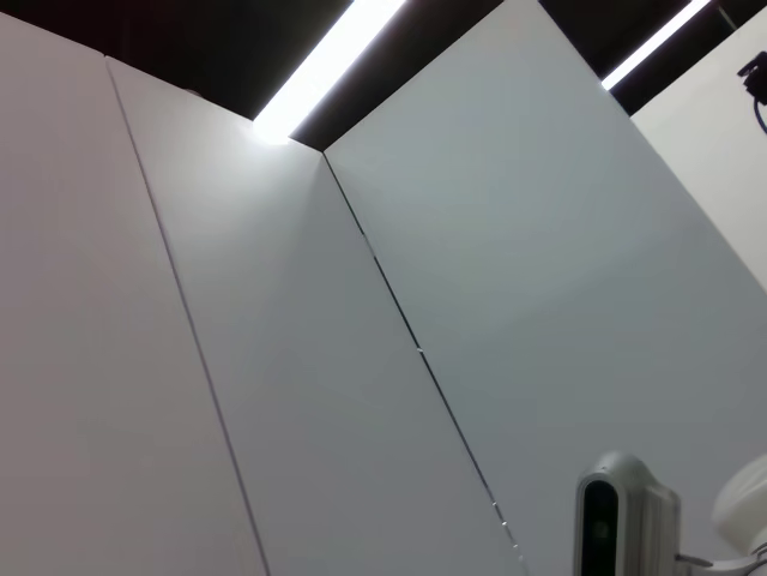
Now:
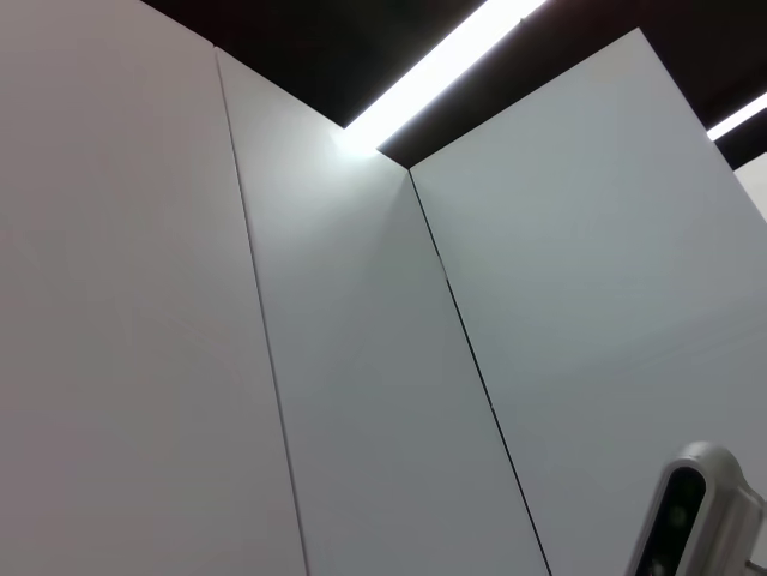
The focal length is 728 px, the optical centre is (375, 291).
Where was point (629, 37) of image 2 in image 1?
out of view
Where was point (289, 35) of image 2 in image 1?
[188, 25]
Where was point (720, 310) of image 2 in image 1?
[630, 252]
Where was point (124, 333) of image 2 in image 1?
[46, 360]
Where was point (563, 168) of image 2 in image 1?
[470, 134]
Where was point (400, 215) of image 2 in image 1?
[320, 199]
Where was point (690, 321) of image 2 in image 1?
[604, 266]
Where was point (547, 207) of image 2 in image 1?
[459, 173]
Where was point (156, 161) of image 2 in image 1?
[57, 181]
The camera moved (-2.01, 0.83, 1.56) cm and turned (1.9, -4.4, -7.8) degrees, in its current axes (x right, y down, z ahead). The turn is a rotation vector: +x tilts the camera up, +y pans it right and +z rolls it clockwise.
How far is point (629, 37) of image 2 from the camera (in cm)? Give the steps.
Same point in image 1: out of view, so can't triangulate
Depth by eye ≈ 107.7 cm
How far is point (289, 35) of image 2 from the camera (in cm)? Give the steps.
Same point in image 1: (188, 25)
Lens distortion: small
With the camera's turn undone = (188, 25) rotated by (-1.9, 4.4, 7.8) degrees = (283, 37)
Shift in x = 283 − 289 = -6 px, too small to triangulate
Depth by eye ≈ 289.8 cm
